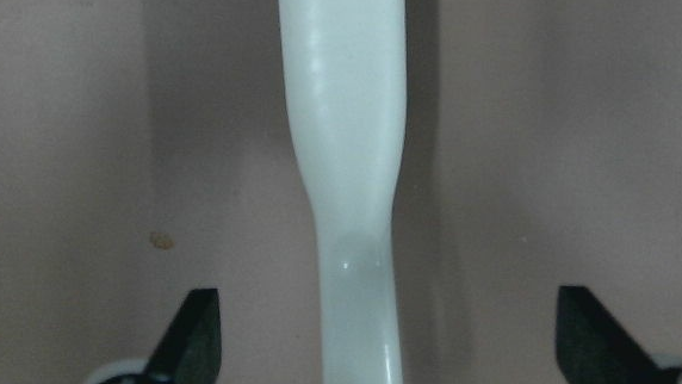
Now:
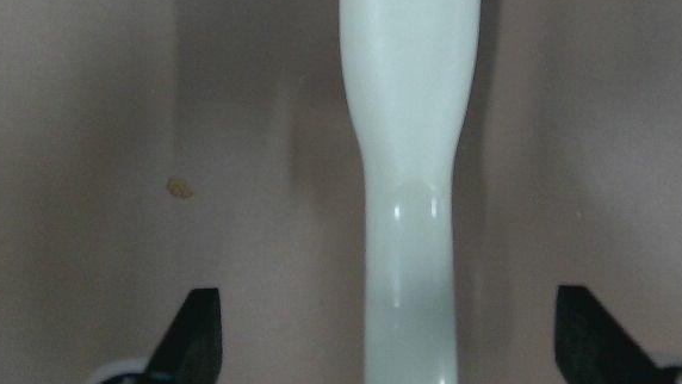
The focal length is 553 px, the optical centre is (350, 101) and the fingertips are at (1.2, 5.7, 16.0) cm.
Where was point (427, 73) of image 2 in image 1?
[363, 135]
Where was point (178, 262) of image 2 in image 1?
[164, 307]
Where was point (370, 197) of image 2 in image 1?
[321, 245]
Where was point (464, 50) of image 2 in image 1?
[393, 113]
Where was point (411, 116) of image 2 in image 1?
[352, 173]
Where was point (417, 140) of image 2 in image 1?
[359, 194]
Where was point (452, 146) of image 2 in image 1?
[389, 196]
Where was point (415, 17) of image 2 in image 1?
[348, 88]
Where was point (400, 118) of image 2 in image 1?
[342, 176]
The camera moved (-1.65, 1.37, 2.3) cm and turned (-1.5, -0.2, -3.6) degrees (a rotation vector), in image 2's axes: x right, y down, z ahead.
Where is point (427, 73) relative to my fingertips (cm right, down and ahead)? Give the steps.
In image 1: (363, 135)
Lens distortion: small
Corrected for the turn = (363, 135) rotated by (1.5, 0.2, 3.6) degrees = (363, 121)
Disparity in x = 363 − 427 = -64 px
Pixels from centre = 363 − 350 = 13 px
Depth = (focal length × move right − pixels from centre × move ahead) / disparity = (553 × (-1.65) − 13 × 2.3) / (-64) = (-912.45 − 29.9) / (-64) = -942.35 / (-64) = 14.7 cm
Right of the camera = (x − centre x) × depth / focal length = (427 − 350) × 14.7 / 553 = 2.0 cm
Down from the camera = (y − centre y) × depth / focal length = (73 − 101) × 14.7 / 553 = -0.7 cm
Offset = (right, down, depth) − fingertips = (2.0, -0.7, 14.7) − (1.2, 5.7, 16.0) = (0.8, -6.4, -1.3) cm
Would closing now pinch that exact spot? no
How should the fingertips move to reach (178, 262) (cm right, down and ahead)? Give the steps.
In image 1: (164, 307)
Lens distortion: small
Corrected for the turn = (164, 307) rotated by (1.5, 0.2, 3.6) degrees = (156, 279)
Disparity in x = 156 − 178 = -22 px
Pixels from centre = 156 − 350 = -194 px
Depth = (focal length × move right − pixels from centre × move ahead) / disparity = (553 × (-1.65) − (-194) × 2.3) / (-22) = (-912.45 − (-446.2)) / (-22) = -466.25 / (-22) = 21.2 cm
Right of the camera = (x − centre x) × depth / focal length = (178 − 350) × 21.2 / 553 = -6.6 cm
Down from the camera = (y − centre y) × depth / focal length = (262 − 101) × 21.2 / 553 = 6.2 cm
Offset = (right, down, depth) − fingertips = (-6.6, 6.2, 21.2) − (1.2, 5.7, 16.0) = (-7.8, 0.5, 5.2) cm
Would closing now pinch that exact spot? no
